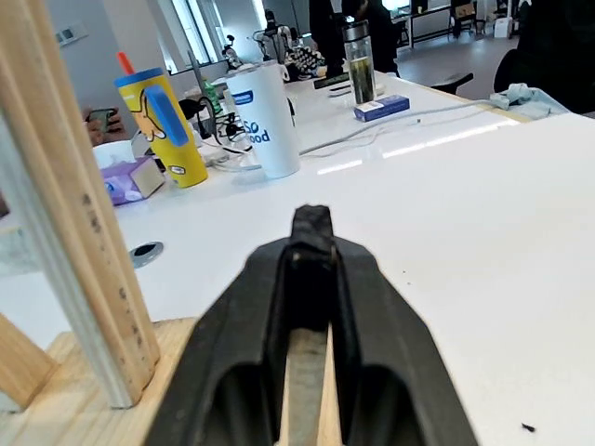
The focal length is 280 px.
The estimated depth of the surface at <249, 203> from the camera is 16.6 inches.
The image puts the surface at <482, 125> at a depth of 17.9 inches.
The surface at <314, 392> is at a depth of 3.7 inches.
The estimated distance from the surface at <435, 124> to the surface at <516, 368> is 18.1 inches.
